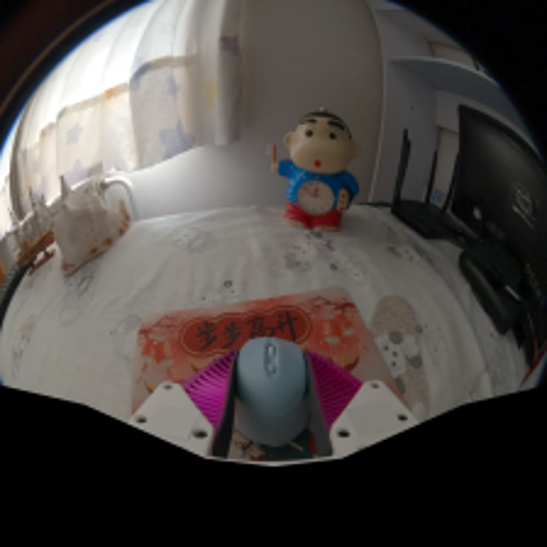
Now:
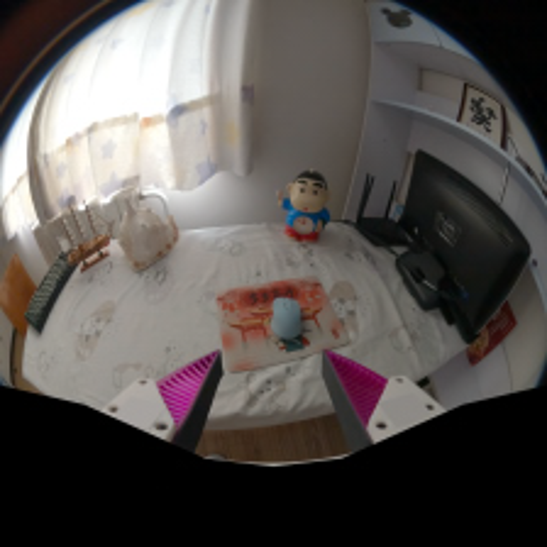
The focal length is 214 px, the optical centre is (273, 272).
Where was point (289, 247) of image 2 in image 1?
[291, 237]
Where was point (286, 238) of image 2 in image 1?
[288, 223]
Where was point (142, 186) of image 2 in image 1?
[105, 172]
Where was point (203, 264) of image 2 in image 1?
[140, 267]
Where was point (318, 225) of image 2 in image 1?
[341, 199]
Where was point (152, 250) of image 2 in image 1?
[80, 245]
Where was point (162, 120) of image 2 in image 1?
[126, 89]
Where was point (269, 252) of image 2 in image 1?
[255, 245]
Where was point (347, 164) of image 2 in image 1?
[370, 136]
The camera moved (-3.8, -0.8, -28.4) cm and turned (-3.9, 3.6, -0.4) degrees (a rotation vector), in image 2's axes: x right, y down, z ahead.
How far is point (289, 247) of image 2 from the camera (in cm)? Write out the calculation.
Match in image 1: (291, 237)
Lens distortion: small
With the camera's turn undone = (291, 237) rotated by (3.9, -3.6, 0.4) degrees = (278, 222)
Disparity in y = 222 - 247 = -25 px
Pixels from centre = 222 - 272 = -50 px
Depth = (focal length × move down - pixels from centre × move ahead) / disparity = (214 × (-0.8) - (-50) × (-28.4)) / (-25) = (-171.2 - 1420) / (-25) = -1591.2 / (-25) = 63.6 cm
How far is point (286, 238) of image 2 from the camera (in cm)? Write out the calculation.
Match in image 1: (288, 223)
Lens distortion: small
With the camera's turn undone = (288, 223) rotated by (3.9, -3.6, 0.4) degrees = (275, 208)
Disparity in y = 208 - 238 = -30 px
Pixels from centre = 208 - 272 = -64 px
Depth = (focal length × move down - pixels from centre × move ahead) / disparity = (214 × (-0.8) - (-64) × (-28.4)) / (-30) = (-171.2 - 1817.6) / (-30) = -1988.8 / (-30) = 66.3 cm
